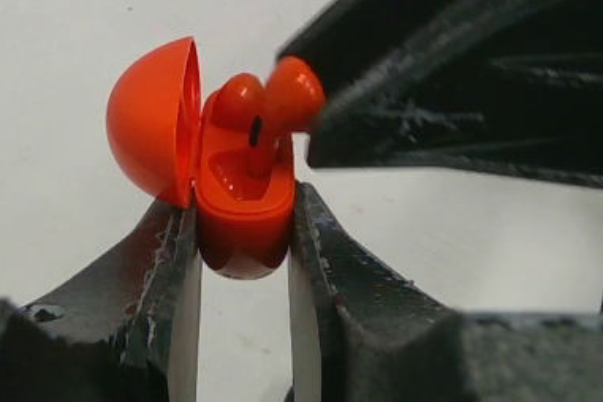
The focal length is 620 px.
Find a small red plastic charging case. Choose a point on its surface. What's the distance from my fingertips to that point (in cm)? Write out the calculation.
Where the fingertips would meet: pixel (247, 197), depth ≈ 14.9 cm
Small red plastic charging case: pixel (185, 151), depth ≈ 12.7 cm
Forward = object depth - fingertip depth = 12.7 - 14.9 = -2.2 cm
Right of the fingertips ≈ -1.3 cm
Down from the fingertips ≈ -1.2 cm
Distance = sqrt(forward^2 + right^2 + down^2) = sqrt((-2.2)^2 + (-1.3)^2 + (-1.2)^2) = 2.8 cm
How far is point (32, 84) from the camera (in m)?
0.578
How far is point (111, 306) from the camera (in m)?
0.076
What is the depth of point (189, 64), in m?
0.138
